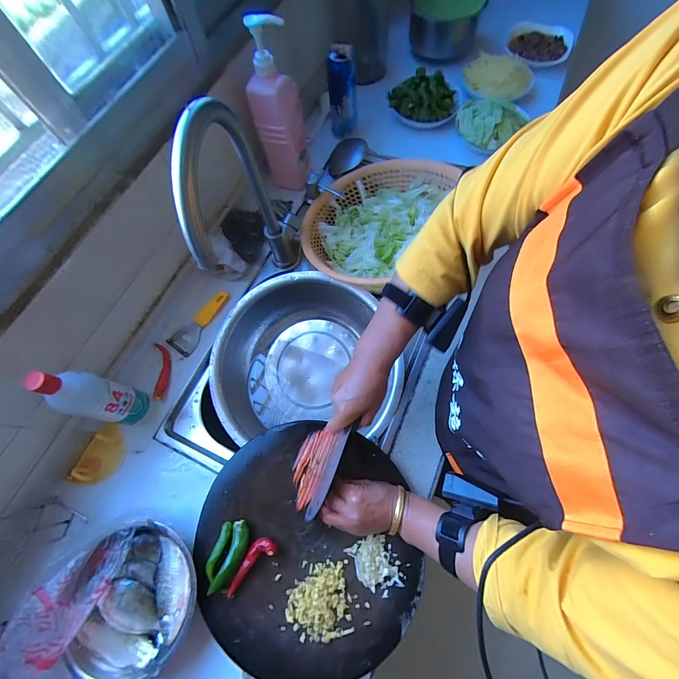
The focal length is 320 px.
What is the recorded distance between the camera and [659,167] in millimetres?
173

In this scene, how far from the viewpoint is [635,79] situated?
184 millimetres

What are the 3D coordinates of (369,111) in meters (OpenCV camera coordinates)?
(0.075, -0.568, 0.785)

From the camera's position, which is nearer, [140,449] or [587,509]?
[587,509]

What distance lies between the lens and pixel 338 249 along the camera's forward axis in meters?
0.69

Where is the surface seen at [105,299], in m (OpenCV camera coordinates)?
(-0.400, -0.068, 0.539)

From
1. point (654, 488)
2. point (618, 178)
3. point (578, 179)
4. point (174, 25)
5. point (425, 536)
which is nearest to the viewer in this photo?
point (654, 488)

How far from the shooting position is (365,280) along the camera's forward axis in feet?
1.85

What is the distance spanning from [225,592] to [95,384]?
0.35 meters

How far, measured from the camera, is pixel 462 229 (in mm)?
339

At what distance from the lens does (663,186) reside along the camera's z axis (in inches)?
6.78

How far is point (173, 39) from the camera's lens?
1.572 feet

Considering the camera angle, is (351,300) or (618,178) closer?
(618,178)

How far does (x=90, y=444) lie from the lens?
540 mm

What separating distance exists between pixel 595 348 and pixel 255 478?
18.90 inches

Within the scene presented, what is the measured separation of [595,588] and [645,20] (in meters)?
1.76

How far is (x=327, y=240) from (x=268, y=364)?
1.000 ft

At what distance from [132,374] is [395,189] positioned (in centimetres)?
68.0

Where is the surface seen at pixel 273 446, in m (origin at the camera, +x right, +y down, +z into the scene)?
(-0.108, 0.177, 0.521)

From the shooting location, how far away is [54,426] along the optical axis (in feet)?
1.68

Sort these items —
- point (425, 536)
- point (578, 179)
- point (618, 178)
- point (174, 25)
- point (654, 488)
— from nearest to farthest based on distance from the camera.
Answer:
point (654, 488)
point (618, 178)
point (578, 179)
point (425, 536)
point (174, 25)

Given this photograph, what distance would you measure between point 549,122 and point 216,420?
624 millimetres

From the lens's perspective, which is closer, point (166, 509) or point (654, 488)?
point (654, 488)
